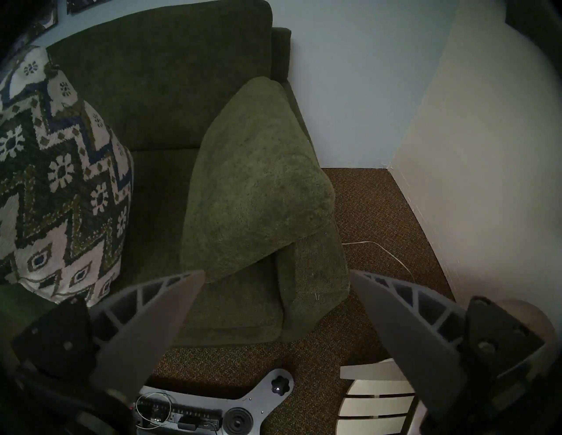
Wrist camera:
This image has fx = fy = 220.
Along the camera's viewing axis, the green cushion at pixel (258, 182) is 11.4 inches out.
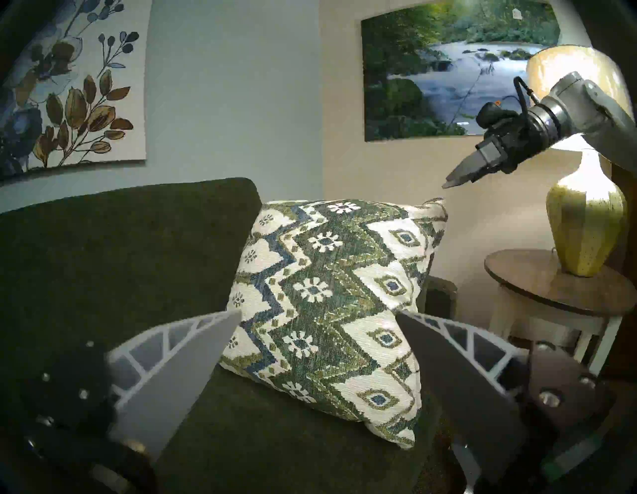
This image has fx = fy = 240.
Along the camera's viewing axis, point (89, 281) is 17.4 inches out.
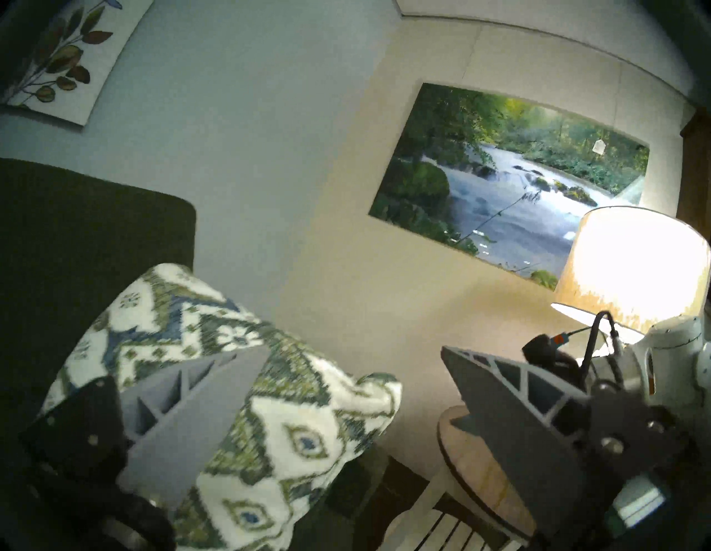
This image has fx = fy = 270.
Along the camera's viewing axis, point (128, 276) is 20.2 inches out.
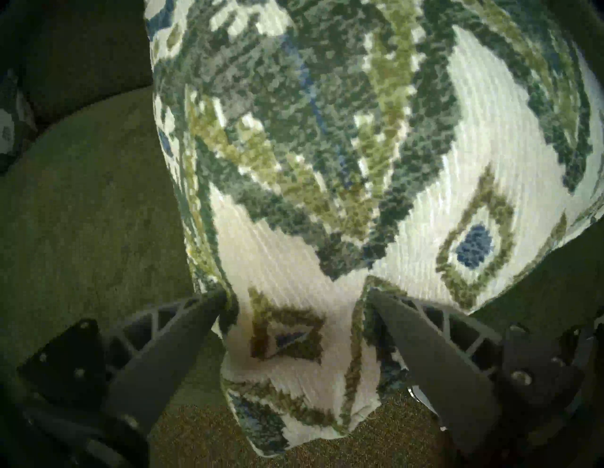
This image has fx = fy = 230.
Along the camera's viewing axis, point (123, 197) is 8.8 inches out.
